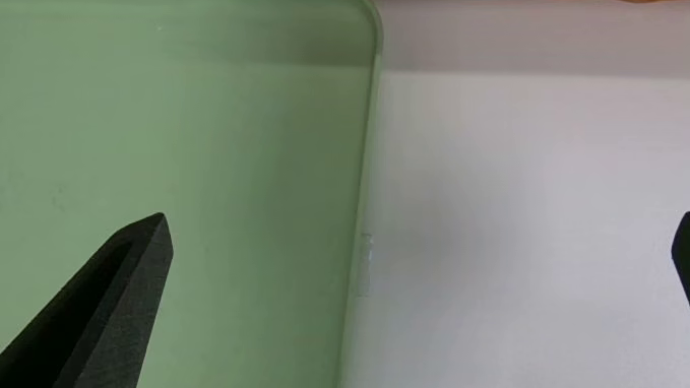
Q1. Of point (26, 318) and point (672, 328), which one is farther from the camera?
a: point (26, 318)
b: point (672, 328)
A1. a

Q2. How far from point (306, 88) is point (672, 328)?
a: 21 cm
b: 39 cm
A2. a

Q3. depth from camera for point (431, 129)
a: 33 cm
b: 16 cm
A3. a

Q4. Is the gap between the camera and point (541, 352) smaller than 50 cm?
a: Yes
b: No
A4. a

